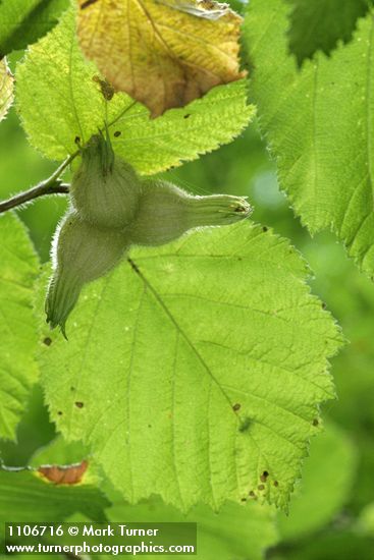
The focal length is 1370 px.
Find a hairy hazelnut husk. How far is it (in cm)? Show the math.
Position in the image: (121, 222)
Edge pixels: (54, 259), (242, 198)
Apparent size = √((242 - 54)² + (259 - 198)²) = 198 px
Real size ≈ 5.2 cm
Depth = focal length × real size / apparent size = 1370 × 5.2 / 198 = 36.0 cm
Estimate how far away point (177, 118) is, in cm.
38.1
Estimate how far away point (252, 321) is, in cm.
41.3
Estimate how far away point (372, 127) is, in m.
0.350
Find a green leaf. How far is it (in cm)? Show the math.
Position in the image: (197, 369)
Edge pixels: (89, 444), (307, 291)
Apparent size = √((307 - 89)² + (444 - 291)²) = 266 px
Real size ≈ 8.1 cm
Depth = focal length × real size / apparent size = 1370 × 8.1 / 266 = 41.7 cm
